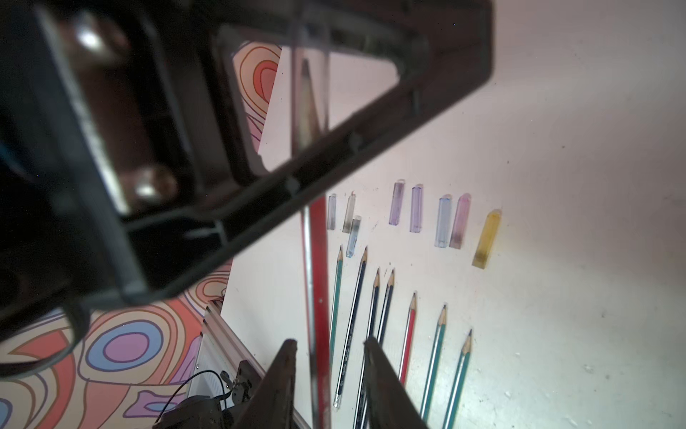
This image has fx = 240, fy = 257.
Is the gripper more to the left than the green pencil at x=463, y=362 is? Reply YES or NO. YES
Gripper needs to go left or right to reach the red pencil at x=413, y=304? right
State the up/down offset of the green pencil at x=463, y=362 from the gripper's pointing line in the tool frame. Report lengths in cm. 12.1 centimetres down
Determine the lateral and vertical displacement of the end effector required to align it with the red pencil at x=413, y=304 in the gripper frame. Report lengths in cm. 8.5 centimetres right / 10.8 centimetres down
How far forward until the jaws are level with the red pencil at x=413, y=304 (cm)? 12.8 centimetres
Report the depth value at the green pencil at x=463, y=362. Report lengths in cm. 21.7 centimetres
